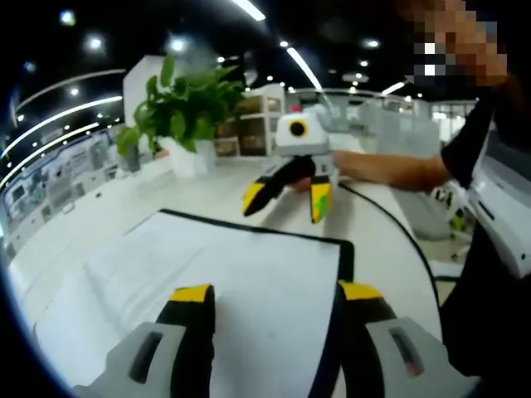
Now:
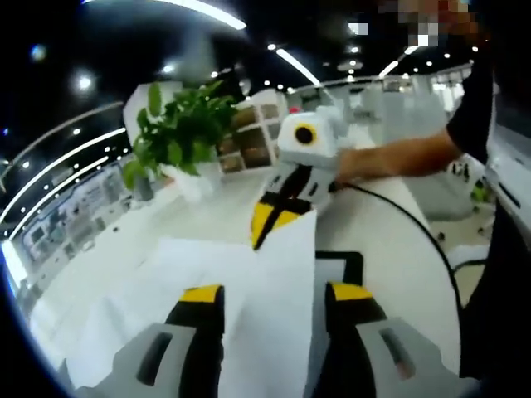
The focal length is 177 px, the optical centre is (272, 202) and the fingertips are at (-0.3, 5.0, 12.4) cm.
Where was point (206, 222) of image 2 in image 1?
[197, 199]
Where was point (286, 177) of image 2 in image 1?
[281, 166]
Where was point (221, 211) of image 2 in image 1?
[213, 191]
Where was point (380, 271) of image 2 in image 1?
[367, 264]
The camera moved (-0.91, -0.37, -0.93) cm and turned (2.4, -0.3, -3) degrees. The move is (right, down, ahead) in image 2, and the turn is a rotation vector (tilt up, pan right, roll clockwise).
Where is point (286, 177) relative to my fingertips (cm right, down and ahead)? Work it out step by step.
Match in image 1: (281, 166)
Lens distortion: small
With the camera's turn undone = (281, 166) rotated by (-2.4, 0.3, 3) degrees = (284, 174)
Shift in y = 174 - 177 = -3 px, too small to triangulate
Depth by eye ≈ 24.0 cm
Right of the camera = (x - centre x) × depth / focal length = (286 - 272) × 24.0 / 177 = 1.9 cm
Down from the camera = (y - centre y) × depth / focal length = (177 - 202) × 24.0 / 177 = -3.4 cm
From the fingertips = (right, down, depth) - fingertips = (1.9, -3.4, 24.0) - (-0.3, 5.0, 12.4) = (2.2, -8.4, 11.6) cm
Between the fingers? no
